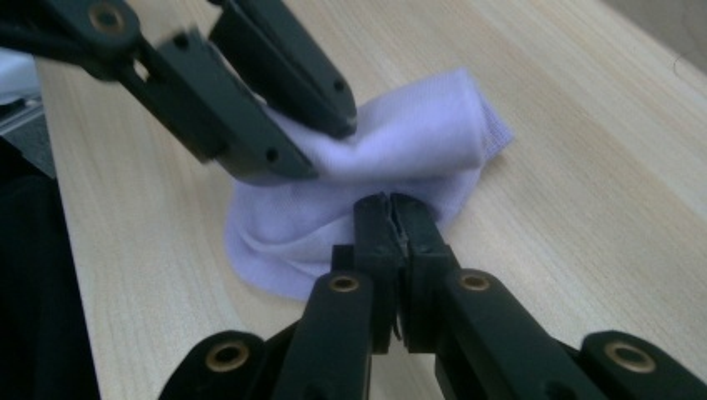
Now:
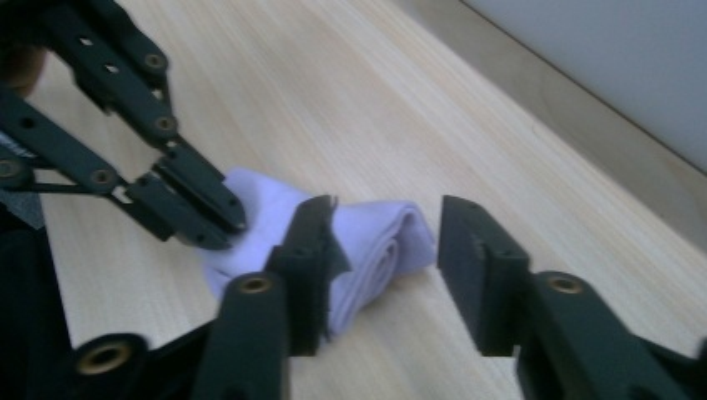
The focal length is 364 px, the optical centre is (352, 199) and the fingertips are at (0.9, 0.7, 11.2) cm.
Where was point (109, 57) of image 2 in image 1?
out of view
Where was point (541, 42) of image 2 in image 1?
out of view
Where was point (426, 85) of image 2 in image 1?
[524, 11]
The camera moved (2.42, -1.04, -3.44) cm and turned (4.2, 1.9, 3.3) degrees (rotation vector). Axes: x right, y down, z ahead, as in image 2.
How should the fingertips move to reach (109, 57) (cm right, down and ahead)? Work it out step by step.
Match in image 1: out of view, so can't triangulate
Estimated depth ≈ 12.1 cm
Right of the camera = (x − centre x) × depth ÷ focal length = (109 − 352) × 12.1 ÷ 364 = -8.1 cm
Down from the camera = (y − centre y) × depth ÷ focal length = (57 − 199) × 12.1 ÷ 364 = -4.7 cm
From the fingertips = (right, down, depth) − fingertips = (-8.1, -4.7, 12.1) − (0.9, 0.7, 11.2) = (-9.0, -5.4, 0.9) cm
Between the fingers? no
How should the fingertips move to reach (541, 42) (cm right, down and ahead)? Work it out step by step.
Match in image 1: out of view, so can't triangulate
Estimated depth ≈ 18.2 cm
Right of the camera ≈ 9.5 cm
Down from the camera ≈ -8.0 cm
From the fingertips = (right, down, depth) − fingertips = (9.5, -8.0, 18.2) − (0.9, 0.7, 11.2) = (8.6, -8.7, 7.0) cm
Between the fingers? no
